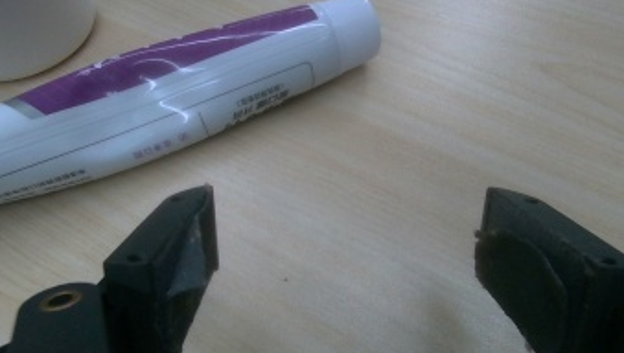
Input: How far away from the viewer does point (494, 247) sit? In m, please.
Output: Approximately 0.086 m.
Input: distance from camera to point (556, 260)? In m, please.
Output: I'd say 0.068 m.
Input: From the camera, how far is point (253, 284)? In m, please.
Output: I'd estimate 0.126 m.
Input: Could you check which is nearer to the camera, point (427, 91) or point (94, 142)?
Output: Point (94, 142), it seems.
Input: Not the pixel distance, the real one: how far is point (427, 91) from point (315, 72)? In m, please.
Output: Just about 0.050 m.
